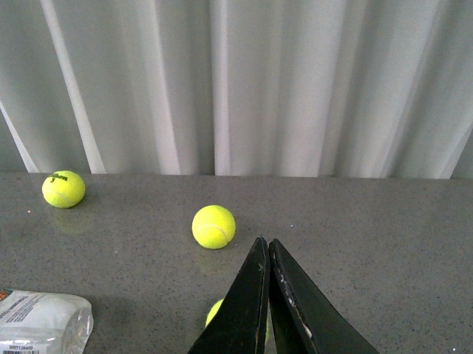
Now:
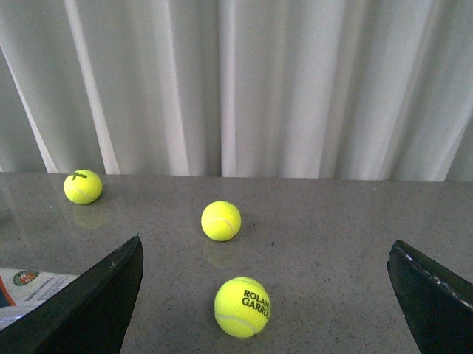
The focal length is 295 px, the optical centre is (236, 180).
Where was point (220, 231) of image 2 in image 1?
[212, 239]
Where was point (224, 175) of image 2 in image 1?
[217, 173]
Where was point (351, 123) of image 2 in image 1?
[352, 118]
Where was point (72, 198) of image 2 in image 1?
[51, 201]
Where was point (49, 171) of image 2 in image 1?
[29, 170]
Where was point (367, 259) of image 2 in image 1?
[372, 268]
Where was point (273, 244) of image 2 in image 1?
hidden
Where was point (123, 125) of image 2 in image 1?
[107, 122]
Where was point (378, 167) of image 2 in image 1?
[381, 164]
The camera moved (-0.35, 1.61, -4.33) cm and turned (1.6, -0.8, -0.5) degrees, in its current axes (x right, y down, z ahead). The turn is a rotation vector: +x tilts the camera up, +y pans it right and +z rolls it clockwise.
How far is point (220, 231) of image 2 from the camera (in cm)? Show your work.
Match in image 1: (212, 239)
Lens distortion: small
Without the rotation = (212, 239) rotated by (-1.6, 0.8, 0.5) degrees = (215, 247)
Parallax in y = 247 − 231 = 16 px
Pixels from centre = 247 − 180 = 67 px
Depth = (focal length × move down − pixels from centre × move ahead) ÷ parallax = (295 × 1.61 − 67 × (-4.33)) ÷ 16 = (474.95 − (-290.11)) ÷ 16 = 765.06 ÷ 16 = 47.8 cm
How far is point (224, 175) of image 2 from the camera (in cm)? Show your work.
Match in image 1: (217, 173)
Lens distortion: small
Without the rotation = (217, 173) rotated by (-1.6, 0.8, 0.5) degrees = (221, 181)
Parallax in y = 181 − 175 = 6 px, too small to triangulate
Estimated depth ≈ 72.3 cm
